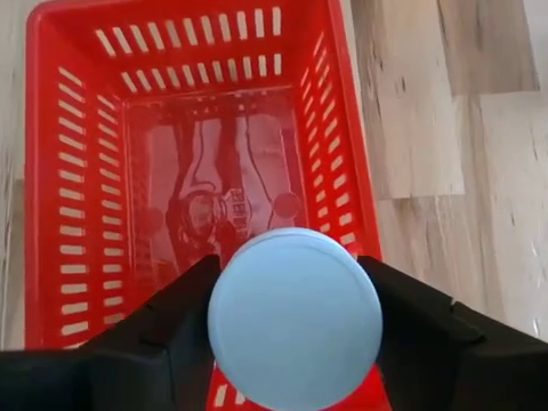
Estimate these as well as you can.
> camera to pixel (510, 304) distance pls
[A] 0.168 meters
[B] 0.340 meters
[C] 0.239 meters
[A]
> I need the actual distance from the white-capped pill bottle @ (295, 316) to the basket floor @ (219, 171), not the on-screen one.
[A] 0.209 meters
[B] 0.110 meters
[B]
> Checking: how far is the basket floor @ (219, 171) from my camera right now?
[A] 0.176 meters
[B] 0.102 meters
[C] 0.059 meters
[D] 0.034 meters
[A]
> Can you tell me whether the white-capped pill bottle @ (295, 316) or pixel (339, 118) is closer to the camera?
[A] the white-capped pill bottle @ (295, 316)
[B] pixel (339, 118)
[A]
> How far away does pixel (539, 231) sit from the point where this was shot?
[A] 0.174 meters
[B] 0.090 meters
[A]
